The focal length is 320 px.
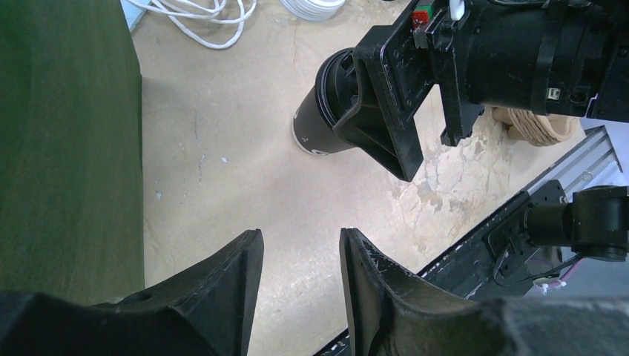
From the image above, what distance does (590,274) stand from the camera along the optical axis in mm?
532

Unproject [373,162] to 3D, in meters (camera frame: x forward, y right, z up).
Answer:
(0.404, 0.068, 0.023)

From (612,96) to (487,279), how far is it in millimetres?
375

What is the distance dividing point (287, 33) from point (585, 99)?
0.318 metres

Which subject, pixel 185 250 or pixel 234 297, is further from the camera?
pixel 185 250

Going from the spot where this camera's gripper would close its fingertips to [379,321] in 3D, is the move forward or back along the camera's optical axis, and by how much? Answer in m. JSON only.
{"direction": "back", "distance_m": 0.076}

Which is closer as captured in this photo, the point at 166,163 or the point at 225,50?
the point at 166,163

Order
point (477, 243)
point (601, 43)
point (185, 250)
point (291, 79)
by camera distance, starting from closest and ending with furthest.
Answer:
point (601, 43) → point (185, 250) → point (291, 79) → point (477, 243)

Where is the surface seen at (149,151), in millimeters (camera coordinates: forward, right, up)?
(306, -164, 28)

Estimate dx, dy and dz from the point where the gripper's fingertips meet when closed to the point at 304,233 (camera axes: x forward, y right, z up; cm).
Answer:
(21.0, -0.9, -3.4)

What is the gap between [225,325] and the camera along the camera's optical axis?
3.54 inches

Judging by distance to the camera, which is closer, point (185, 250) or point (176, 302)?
point (176, 302)

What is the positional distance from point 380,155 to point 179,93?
222 millimetres

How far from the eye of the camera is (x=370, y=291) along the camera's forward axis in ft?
0.279

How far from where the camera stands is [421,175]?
43.3cm

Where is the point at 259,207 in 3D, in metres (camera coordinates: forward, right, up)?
(0.342, -0.064, -0.028)

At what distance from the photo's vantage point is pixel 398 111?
0.164 meters

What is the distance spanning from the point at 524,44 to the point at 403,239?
29.7 cm

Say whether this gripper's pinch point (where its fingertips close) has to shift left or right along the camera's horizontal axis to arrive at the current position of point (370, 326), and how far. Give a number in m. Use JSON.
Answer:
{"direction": "right", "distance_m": 0.021}

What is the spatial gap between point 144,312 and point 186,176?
28.9cm

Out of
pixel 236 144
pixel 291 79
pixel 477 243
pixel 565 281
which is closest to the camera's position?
pixel 236 144

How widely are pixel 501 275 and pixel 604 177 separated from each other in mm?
340

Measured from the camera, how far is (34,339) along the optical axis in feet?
0.111

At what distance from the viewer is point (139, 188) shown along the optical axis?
0.281 m

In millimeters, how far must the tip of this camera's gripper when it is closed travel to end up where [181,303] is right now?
86

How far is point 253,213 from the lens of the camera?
33.9 cm

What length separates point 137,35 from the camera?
31.4cm
